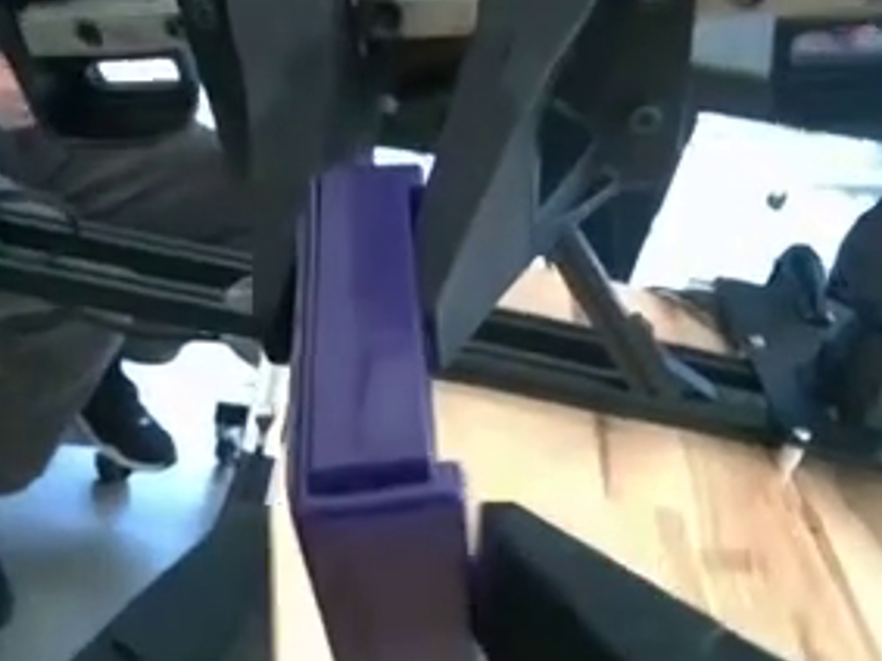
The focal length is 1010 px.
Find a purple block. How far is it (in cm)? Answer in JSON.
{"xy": [378, 497], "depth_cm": 9.3}
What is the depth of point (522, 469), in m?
0.575
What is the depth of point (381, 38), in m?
0.182
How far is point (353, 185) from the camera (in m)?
0.135
